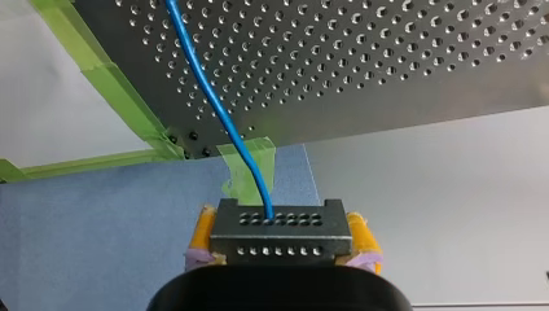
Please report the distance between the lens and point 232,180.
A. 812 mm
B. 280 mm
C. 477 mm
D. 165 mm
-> C. 477 mm
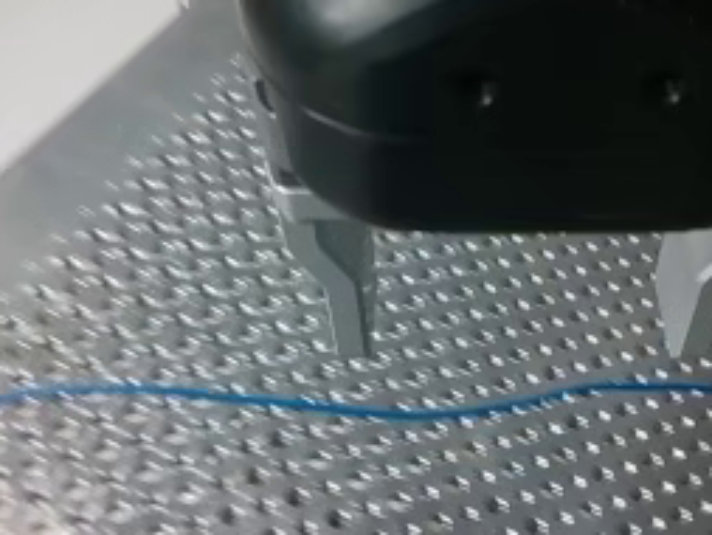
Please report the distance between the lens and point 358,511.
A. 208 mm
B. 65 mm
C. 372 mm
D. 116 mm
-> C. 372 mm
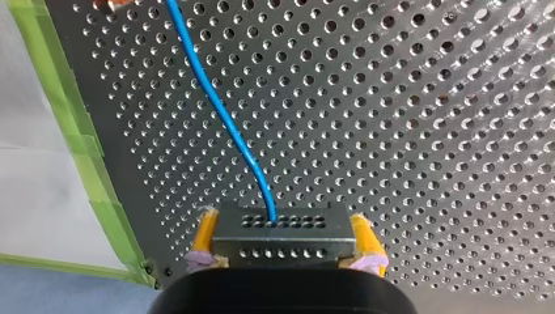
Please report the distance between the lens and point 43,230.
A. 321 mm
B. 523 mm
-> B. 523 mm
